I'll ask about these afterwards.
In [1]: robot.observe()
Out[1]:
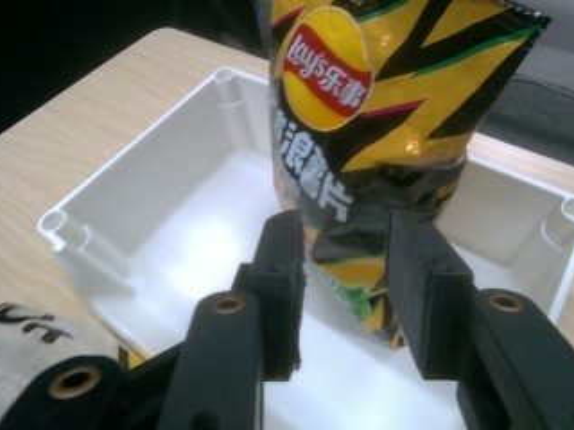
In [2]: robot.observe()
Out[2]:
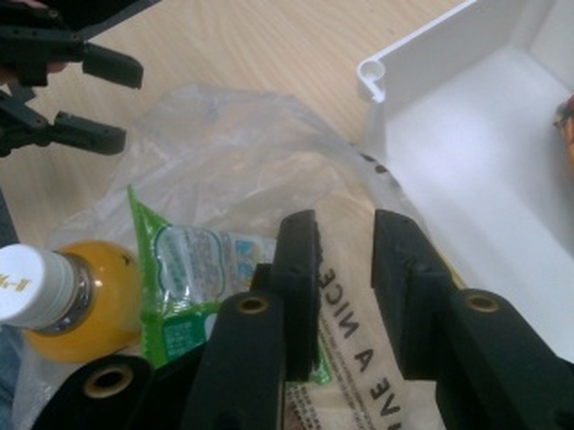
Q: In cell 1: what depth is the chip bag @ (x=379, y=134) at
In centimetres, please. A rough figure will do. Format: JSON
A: {"estimate_cm": 16}
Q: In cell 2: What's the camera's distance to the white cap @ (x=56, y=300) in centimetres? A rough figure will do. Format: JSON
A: {"estimate_cm": 16}
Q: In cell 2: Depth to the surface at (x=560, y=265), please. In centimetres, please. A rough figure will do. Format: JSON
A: {"estimate_cm": 27}
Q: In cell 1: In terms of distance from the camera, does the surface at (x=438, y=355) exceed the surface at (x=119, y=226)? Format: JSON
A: {"estimate": false}
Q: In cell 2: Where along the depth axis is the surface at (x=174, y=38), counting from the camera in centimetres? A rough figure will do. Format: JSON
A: {"estimate_cm": 41}
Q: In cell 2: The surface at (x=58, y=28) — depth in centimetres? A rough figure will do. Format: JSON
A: {"estimate_cm": 28}
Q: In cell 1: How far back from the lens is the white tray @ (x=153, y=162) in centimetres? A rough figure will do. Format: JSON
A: {"estimate_cm": 31}
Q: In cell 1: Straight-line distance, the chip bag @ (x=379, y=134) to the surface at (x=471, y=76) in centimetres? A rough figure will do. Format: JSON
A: {"estimate_cm": 5}
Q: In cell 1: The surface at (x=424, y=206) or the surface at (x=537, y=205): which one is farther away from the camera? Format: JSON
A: {"estimate": "surface at (x=537, y=205)"}
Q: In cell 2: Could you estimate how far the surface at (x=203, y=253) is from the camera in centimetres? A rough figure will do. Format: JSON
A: {"estimate_cm": 21}
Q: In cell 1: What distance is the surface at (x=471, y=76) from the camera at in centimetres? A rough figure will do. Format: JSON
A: {"estimate_cm": 12}
